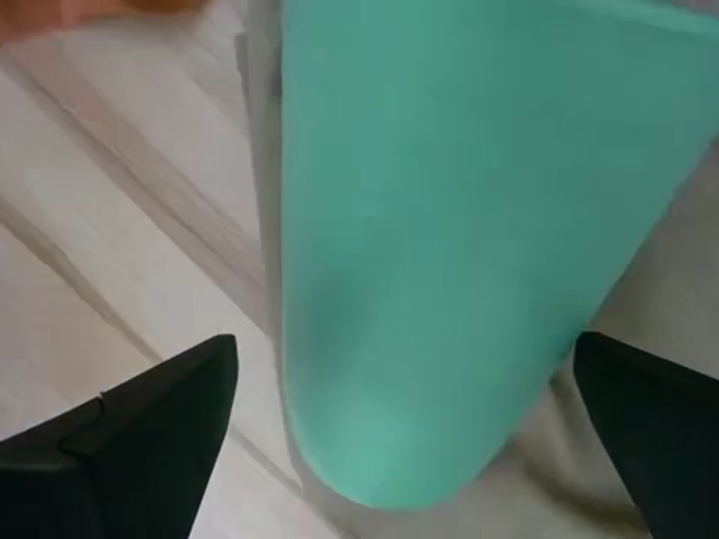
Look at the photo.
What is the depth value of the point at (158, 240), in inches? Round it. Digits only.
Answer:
7
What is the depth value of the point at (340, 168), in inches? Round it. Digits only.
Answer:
5
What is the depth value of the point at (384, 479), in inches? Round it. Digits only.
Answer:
6
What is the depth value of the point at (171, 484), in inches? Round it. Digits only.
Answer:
3
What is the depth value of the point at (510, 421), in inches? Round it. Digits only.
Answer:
6
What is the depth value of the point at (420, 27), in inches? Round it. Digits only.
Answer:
5
